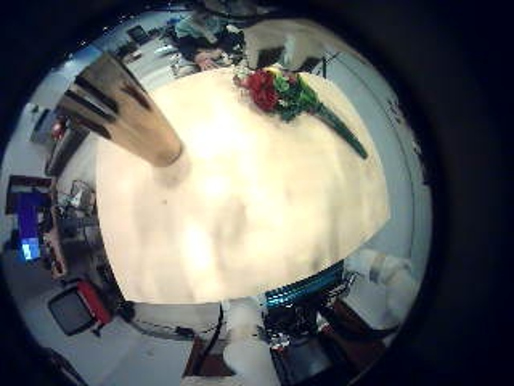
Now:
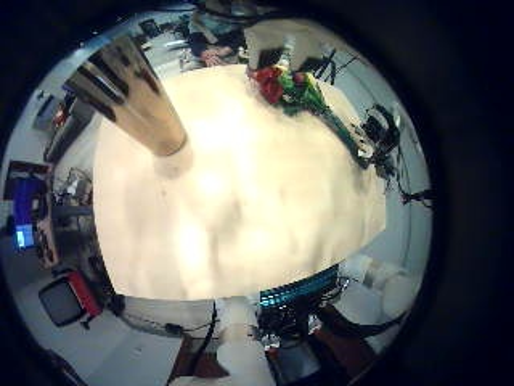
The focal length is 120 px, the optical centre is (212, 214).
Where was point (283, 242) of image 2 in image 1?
[285, 242]
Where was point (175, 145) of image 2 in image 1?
[173, 155]
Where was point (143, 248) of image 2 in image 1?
[149, 256]
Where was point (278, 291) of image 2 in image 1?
[283, 291]
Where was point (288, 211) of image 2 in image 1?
[289, 211]
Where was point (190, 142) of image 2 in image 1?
[187, 150]
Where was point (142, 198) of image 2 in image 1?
[144, 208]
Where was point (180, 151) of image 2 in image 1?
[178, 161]
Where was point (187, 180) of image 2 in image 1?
[186, 188]
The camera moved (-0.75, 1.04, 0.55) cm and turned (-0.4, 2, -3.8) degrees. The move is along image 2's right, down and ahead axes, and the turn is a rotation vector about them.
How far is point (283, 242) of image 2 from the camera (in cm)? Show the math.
In image 1: (285, 242)
Lens distortion: too large to triangulate
Estimated depth: about 26.0 cm
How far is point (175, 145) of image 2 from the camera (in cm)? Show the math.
In image 1: (173, 155)
Lens distortion: too large to triangulate
Estimated depth: about 24.5 cm
